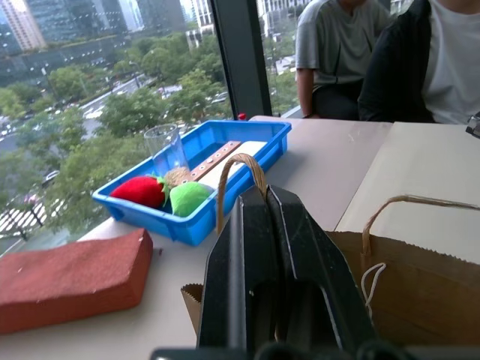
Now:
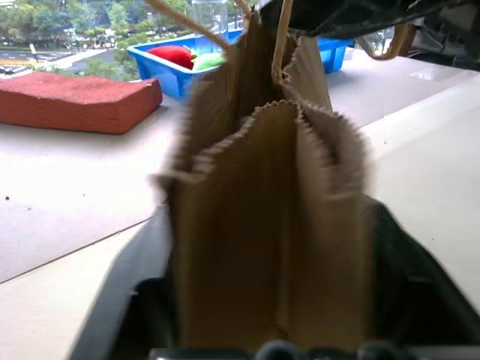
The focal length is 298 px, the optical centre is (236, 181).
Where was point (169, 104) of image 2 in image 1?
[161, 244]
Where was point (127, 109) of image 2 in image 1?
[136, 278]
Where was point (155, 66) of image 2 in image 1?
[133, 212]
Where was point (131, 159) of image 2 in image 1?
[167, 335]
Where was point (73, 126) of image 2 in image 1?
[83, 314]
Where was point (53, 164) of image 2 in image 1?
out of view
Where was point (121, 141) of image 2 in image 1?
[141, 312]
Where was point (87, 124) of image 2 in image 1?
[99, 308]
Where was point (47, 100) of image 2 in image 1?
[48, 299]
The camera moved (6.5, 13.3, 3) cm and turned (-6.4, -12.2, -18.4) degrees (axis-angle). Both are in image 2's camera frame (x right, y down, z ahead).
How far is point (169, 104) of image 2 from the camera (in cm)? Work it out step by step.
In image 1: (161, 244)
Lens distortion: small
Without the rotation = (161, 244) rotated by (6.4, 12.2, 18.4) degrees = (216, 193)
Shift in y = 193 - 104 = 89 px
Pixels from centre = 193 - 181 = 12 px
Depth = (focal length × move down - pixels from centre × move ahead) / shift = (298 × 13.3 - 12 × 3) / 89 = (3963.4 - 36) / 89 = 3927.4 / 89 = 44.1 cm
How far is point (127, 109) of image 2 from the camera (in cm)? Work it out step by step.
In image 1: (136, 278)
Lens distortion: small
Without the rotation = (136, 278) rotated by (6.4, 12.2, 18.4) degrees = (185, 215)
Shift in y = 215 - 109 = 106 px
Pixels from centre = 215 - 181 = 34 px
Depth = (focal length × move down - pixels from centre × move ahead) / shift = (298 × 13.3 - 34 × 3) / 106 = (3963.4 - 102) / 106 = 3861.4 / 106 = 36.4 cm
